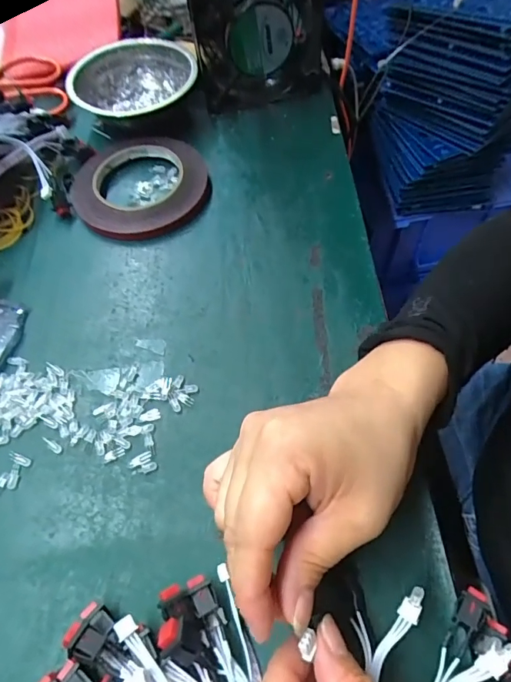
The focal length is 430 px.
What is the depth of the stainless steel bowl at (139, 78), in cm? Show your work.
Endpoints: (66, 92), (196, 60)
Actual size ≈ 14.1 cm
Size in the image = √((196 − 66)² + (92 − 60)²) = 134 px
Depth = focal length × actual size / size in the image = 430 × 14.1 / 134 = 45.2 cm
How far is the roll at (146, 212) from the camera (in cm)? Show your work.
Endpoints: (70, 188), (211, 188)
Actual size ≈ 13.1 cm
Size in the image = 211 − 70 = 141 px
Depth = focal length × actual size / size in the image = 430 × 13.1 / 141 = 40.0 cm
